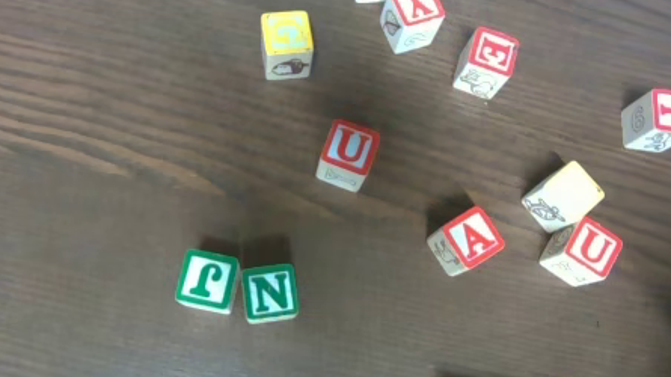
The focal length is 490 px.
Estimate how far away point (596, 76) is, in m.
0.36
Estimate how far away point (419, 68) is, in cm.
34.5
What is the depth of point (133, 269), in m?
0.30
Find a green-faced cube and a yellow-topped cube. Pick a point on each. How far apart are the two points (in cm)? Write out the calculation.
Green-faced cube: at (208, 272), depth ≈ 27.3 cm
Yellow-topped cube: at (285, 36), depth ≈ 30.6 cm
Gap in the image plane ≈ 15.2 cm
Depth gap = 30.6 - 27.3 = 3.3 cm
Straight-line distance = √(gap in the image plane² + depth gap²) = √(15.2² + 3.3²) = 15.6 cm
